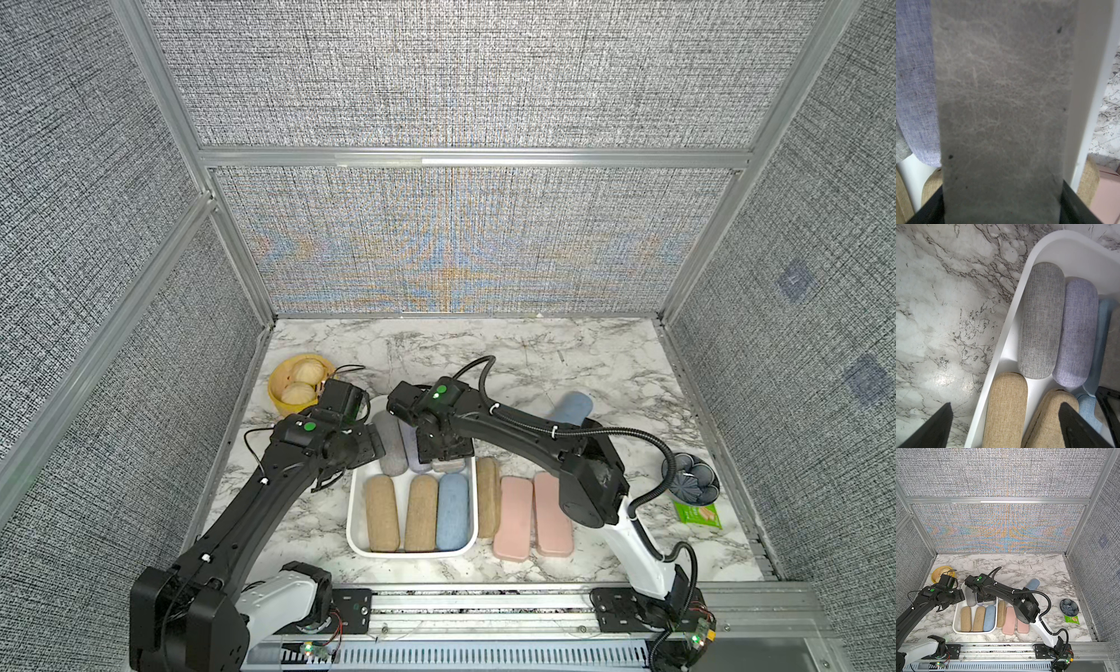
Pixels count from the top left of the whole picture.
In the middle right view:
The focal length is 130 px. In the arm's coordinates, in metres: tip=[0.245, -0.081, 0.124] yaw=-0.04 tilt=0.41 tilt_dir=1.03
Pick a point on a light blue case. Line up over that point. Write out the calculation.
Light blue case: pixel (1105, 324)
Going straight down, the gripper lands at: (988, 361)
Error right in the picture ≈ 0.177 m
Error up in the picture ≈ 0.057 m
Picture right, in the arm's axes = (cos(yaw), sin(yaw)) = (cos(-0.04), sin(-0.04)) = (0.999, -0.040)
Picture up, in the arm's axes = (-sin(yaw), cos(yaw)) = (0.040, 0.999)
Move = error right × picture right + error up × picture up = 0.177 × (0.999, -0.040) + 0.057 × (0.040, 0.999) = (0.179, 0.050) m
New position = tip + move = (0.245, -0.081) + (0.179, 0.050) = (0.424, -0.031) m
Length of the move = √(0.179² + 0.050²) = 0.186 m
Lined up before moving (within 0.02 m)? 0.186 ≥ 0.02, so no
